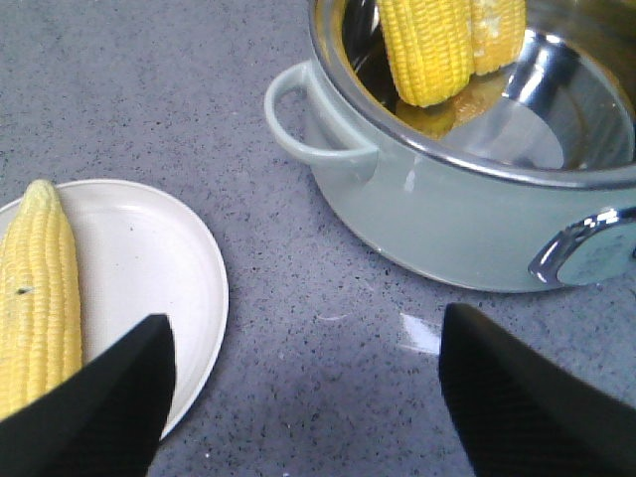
Would you need to subtract from the pot @ (518, 203)'s x-coordinate to reach the centre's x?
=> yes
Because of the pot @ (518, 203), which side of the frame is the risky lane, left or right?
=> right
After a horizontal flip (left swapped with right), which half of the image would the white plate @ (149, 257) be in, left or right?
=> right
